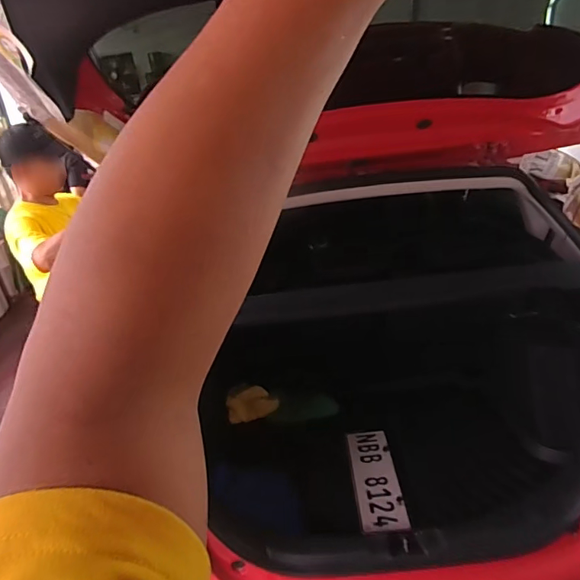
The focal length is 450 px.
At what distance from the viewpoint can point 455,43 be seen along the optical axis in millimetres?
957

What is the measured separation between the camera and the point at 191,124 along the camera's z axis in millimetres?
186

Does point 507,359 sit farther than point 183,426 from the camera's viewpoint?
Yes

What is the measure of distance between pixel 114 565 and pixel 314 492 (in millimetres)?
1737

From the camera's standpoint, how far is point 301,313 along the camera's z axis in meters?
1.849

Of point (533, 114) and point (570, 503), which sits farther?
point (570, 503)

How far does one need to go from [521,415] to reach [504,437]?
4.30 inches

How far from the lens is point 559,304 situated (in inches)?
54.76

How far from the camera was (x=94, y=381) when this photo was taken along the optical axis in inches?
6.99

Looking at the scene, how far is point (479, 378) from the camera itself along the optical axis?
1.667 metres

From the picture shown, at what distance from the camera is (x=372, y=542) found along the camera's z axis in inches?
45.68

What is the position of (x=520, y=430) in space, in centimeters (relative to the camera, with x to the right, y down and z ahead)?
(78.6, 47.8, 153.6)

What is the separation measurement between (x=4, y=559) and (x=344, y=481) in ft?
5.732

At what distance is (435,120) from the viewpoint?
104.4 centimetres

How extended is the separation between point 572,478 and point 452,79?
99.5 cm

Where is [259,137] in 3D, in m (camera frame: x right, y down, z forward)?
(-0.013, -0.067, 0.196)

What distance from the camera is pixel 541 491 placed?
44.75 inches

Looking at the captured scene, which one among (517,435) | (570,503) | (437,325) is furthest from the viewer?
(437,325)

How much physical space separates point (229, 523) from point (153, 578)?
1144 mm

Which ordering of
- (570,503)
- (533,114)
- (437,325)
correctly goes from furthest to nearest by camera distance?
(437,325) → (570,503) → (533,114)

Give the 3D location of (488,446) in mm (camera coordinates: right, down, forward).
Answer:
(708, 558, 1601)

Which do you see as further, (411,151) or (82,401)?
(411,151)

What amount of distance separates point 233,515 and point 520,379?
103.9cm
